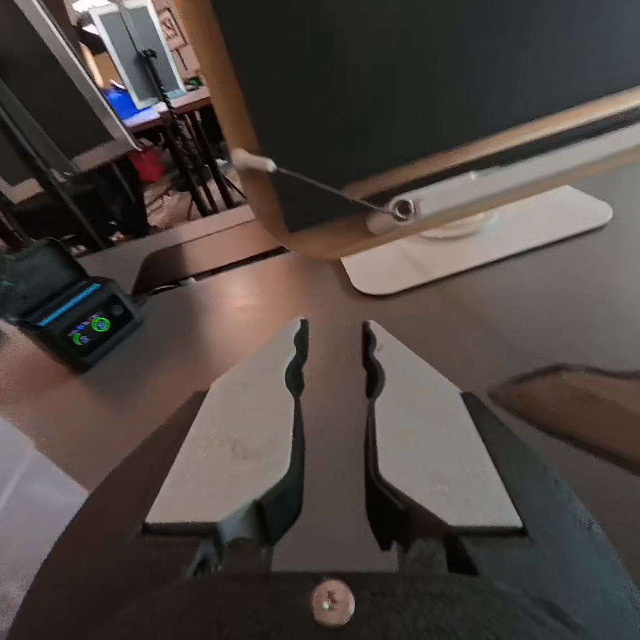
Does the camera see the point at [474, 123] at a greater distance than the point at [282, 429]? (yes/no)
yes
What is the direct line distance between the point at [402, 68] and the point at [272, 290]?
7.9 inches
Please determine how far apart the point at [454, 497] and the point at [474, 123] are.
7.8 inches
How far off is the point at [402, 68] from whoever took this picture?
7.6 inches
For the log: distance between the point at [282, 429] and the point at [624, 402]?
3.0 inches
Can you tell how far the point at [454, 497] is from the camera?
2.5 inches
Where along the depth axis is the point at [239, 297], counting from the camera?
13.7 inches
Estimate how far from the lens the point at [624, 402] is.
2.8 inches
